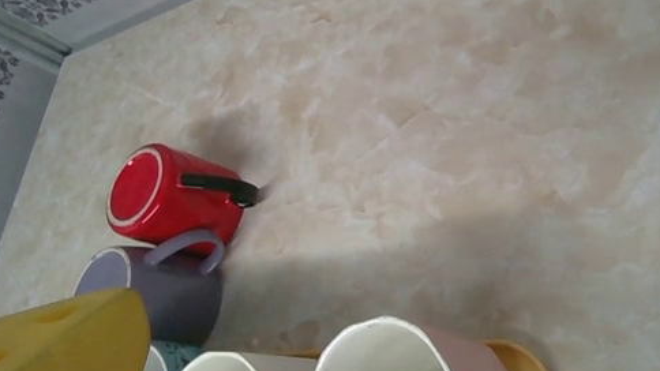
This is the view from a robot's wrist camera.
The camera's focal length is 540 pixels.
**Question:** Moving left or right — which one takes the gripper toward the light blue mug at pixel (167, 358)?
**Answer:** Left.

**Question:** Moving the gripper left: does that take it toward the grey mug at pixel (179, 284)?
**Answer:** Yes.

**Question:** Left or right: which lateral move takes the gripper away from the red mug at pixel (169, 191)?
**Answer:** Right.

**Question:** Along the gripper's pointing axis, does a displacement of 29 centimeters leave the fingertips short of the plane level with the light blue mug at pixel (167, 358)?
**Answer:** No.

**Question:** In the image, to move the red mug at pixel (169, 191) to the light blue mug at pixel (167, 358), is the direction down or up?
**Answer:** Down.

